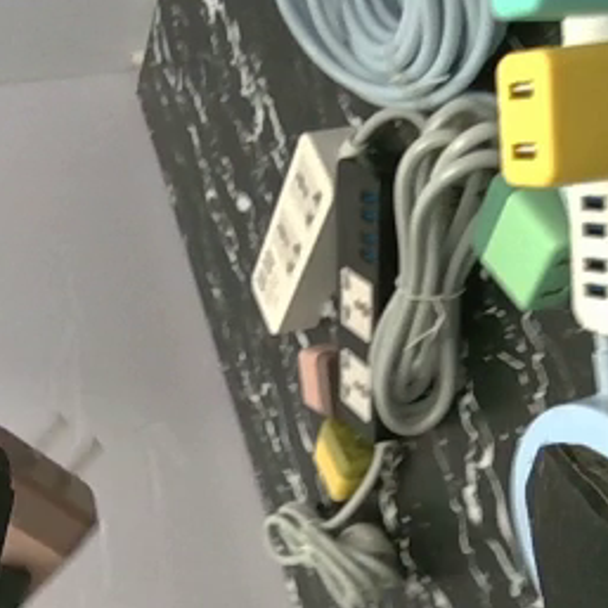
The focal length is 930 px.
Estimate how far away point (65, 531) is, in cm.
26.1
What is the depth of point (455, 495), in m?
0.51
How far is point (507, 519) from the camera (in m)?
0.47
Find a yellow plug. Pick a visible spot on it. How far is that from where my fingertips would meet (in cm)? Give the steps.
Where the fingertips would meet: pixel (268, 461), depth ≈ 14.9 cm
Yellow plug: pixel (583, 110), depth ≈ 26.9 cm
Forward = object depth - fingertip depth = 26.9 - 14.9 = 12.0 cm
Right of the fingertips ≈ 8.5 cm
Down from the fingertips ≈ -8.8 cm
Distance = √(forward² + right² + down²) = √(12.0² + 8.5² + (-8.8)²) = 17.1 cm
